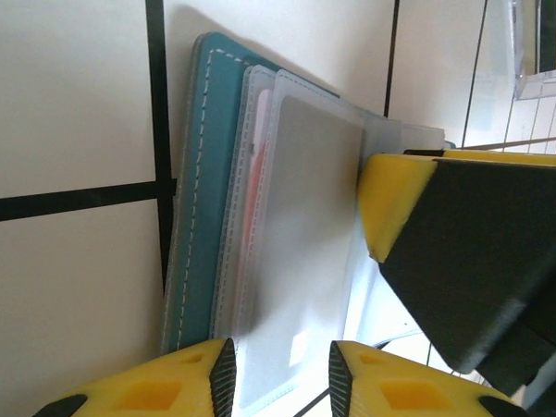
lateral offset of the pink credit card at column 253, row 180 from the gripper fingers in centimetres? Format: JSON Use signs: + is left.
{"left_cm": 0.7}

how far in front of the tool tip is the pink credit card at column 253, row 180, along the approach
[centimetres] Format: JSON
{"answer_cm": 1.6}

